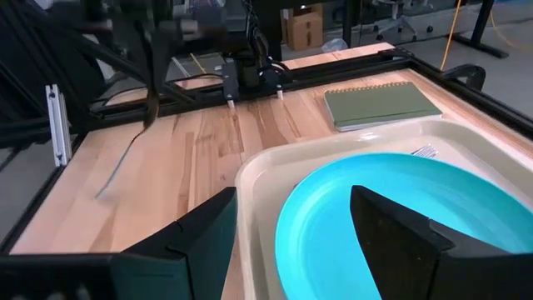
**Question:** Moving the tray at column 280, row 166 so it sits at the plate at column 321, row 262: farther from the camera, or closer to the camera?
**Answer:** closer

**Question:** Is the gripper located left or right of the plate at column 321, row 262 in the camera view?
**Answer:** left

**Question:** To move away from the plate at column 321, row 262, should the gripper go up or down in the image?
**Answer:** up

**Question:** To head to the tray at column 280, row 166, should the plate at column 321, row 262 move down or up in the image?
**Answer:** up

